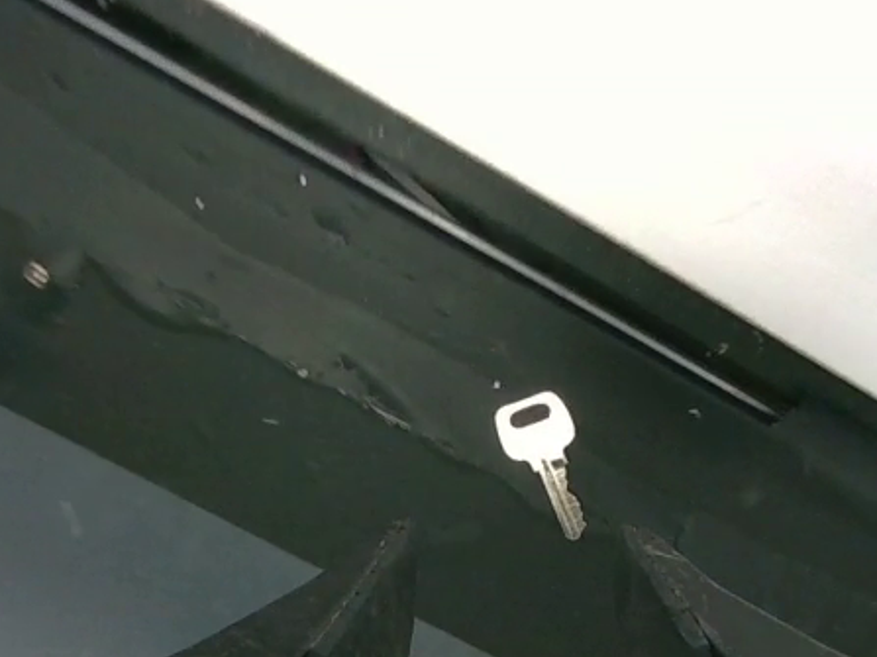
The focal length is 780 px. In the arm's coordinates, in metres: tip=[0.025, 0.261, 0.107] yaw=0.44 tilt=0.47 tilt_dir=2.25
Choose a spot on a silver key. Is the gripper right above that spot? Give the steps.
Silver key: pixel (536, 426)
Spot straight below the gripper: (559, 363)
Error right in the image ~ -0.008 m
Error up in the image ~ -0.022 m
Image right, in the arm's axes = (cos(yaw), sin(yaw)) = (cos(0.44), sin(0.44)) = (0.905, 0.426)
Image up, in the arm's axes = (-sin(yaw), cos(yaw)) = (-0.426, 0.905)
Move = error right * image right + error up * image up = -0.008 * (0.905, 0.426) + (-0.022) * (-0.426, 0.905) = (0.002, -0.023) m
Target = tip + move = (0.025, 0.261) + (0.002, -0.023) = (0.027, 0.238) m
Distance to move = sqrt(0.002**2 + (-0.023)**2) = 0.023 m
Lined up (within 0.02 m)? 0.023 >= 0.02, so no
